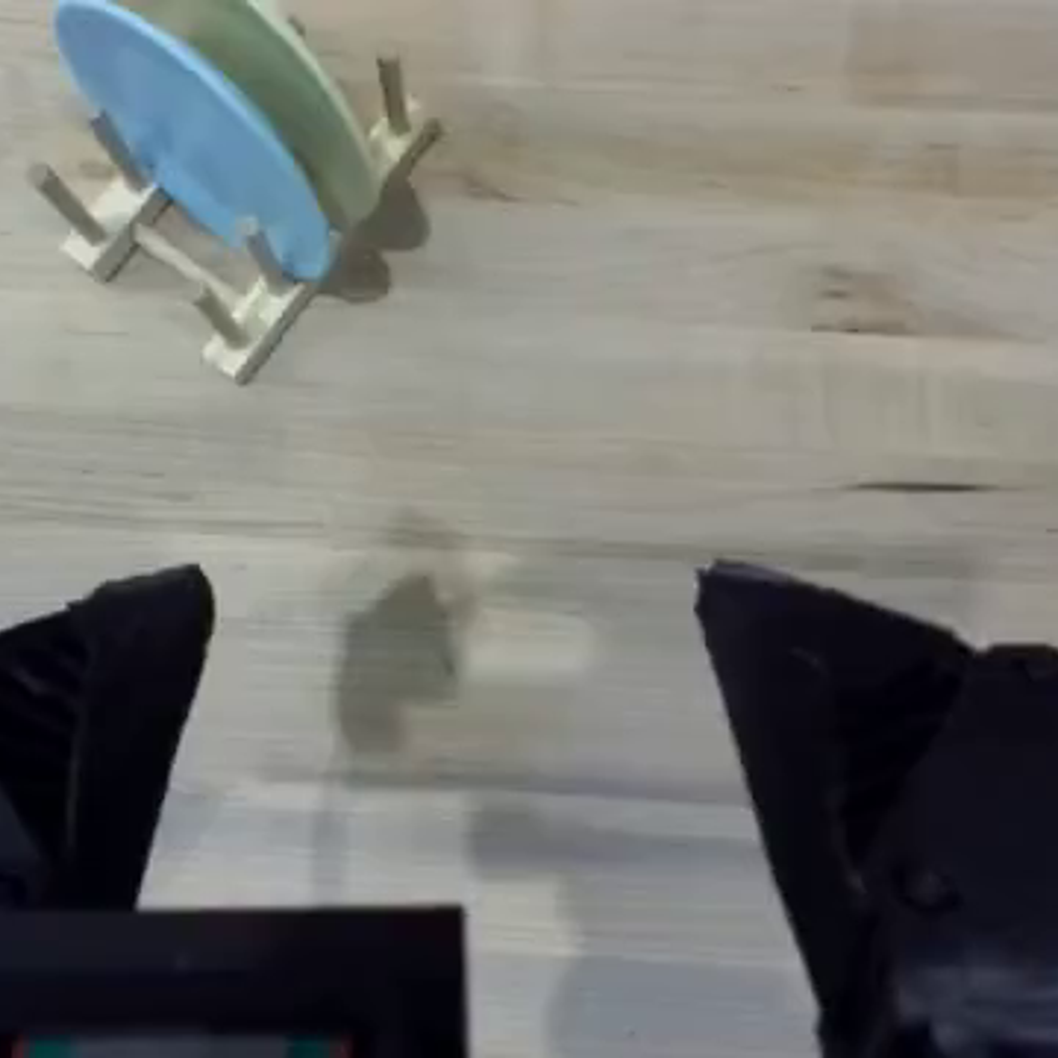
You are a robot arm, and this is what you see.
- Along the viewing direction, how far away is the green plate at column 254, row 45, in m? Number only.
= 0.309
